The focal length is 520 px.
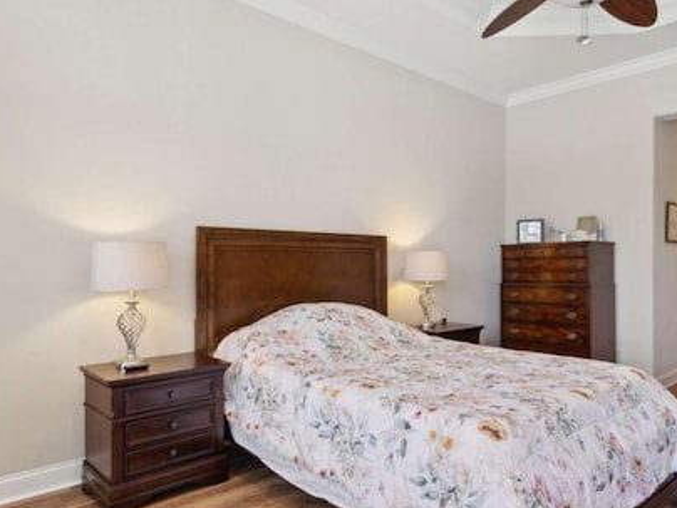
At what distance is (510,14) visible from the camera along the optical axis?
2.76 meters

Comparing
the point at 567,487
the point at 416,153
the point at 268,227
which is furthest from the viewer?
the point at 416,153

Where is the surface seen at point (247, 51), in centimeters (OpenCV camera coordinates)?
(-57, -127, 334)

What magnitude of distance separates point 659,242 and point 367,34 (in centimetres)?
303

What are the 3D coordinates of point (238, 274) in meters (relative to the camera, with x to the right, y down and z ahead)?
(-0.61, 0.13, 3.20)

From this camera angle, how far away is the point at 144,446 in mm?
2381

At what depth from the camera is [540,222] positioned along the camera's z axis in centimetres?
498

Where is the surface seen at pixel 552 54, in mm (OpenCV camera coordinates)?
(1730, -1607, 4294)

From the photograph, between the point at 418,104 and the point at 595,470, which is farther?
the point at 418,104

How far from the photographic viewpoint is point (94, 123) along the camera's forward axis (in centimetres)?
274

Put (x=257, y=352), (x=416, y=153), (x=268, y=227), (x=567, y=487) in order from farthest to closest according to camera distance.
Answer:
(x=416, y=153), (x=268, y=227), (x=257, y=352), (x=567, y=487)

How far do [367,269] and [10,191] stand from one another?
91.0 inches

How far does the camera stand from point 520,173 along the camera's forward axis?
5.27m

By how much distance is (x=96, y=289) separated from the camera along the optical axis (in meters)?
2.45

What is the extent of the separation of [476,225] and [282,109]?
2.36 m

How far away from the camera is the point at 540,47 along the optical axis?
4162 mm

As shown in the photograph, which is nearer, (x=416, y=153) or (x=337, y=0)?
(x=337, y=0)

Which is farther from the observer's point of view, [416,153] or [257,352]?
[416,153]

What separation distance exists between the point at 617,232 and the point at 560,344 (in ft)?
3.77

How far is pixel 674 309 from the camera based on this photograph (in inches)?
190

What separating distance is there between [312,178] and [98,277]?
1674 mm

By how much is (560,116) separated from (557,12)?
1.36 m

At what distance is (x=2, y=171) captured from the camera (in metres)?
2.47
